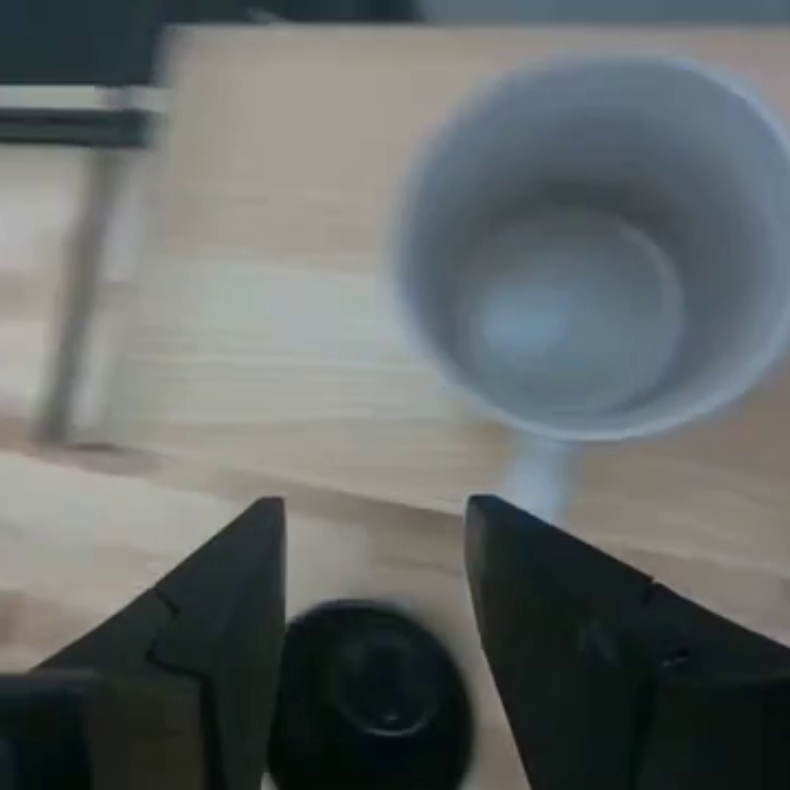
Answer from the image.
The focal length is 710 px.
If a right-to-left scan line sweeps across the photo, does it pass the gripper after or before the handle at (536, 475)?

After.

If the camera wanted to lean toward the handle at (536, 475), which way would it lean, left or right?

Right.

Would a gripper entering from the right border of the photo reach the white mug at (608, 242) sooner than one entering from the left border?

Yes.

